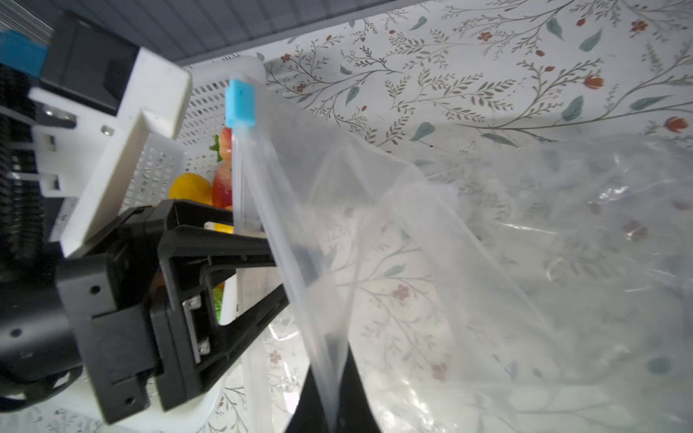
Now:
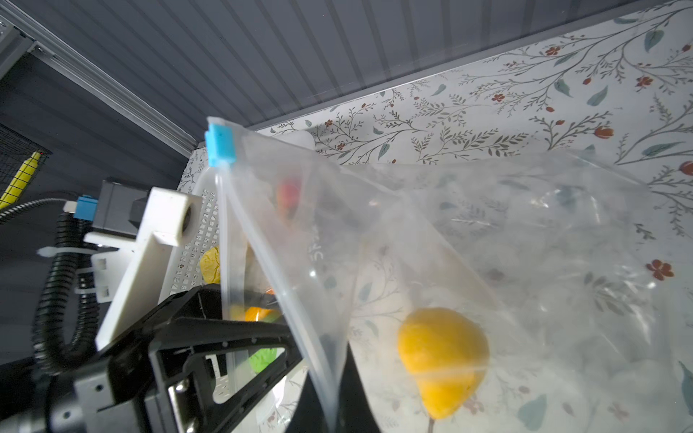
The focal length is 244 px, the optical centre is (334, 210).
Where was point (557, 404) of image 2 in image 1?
[526, 369]
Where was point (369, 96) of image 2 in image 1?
[336, 26]
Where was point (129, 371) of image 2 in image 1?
moved
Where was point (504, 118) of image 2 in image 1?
[490, 61]
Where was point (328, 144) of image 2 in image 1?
[285, 84]
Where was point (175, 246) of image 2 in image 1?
moved
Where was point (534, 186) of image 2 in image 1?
[518, 140]
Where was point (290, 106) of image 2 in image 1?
[238, 35]
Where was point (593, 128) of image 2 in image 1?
[584, 77]
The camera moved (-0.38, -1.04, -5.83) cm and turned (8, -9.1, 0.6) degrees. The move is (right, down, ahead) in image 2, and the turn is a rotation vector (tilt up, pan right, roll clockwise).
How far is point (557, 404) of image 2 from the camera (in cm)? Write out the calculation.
Match in image 1: (526, 369)
Lens distortion: small, but non-square pixels can throw off triangulation
Depth ≈ 22.0 cm
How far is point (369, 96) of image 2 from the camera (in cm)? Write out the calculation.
Match in image 1: (336, 26)
Lens distortion: small, but non-square pixels can throw off triangulation
Depth ≈ 49.2 cm
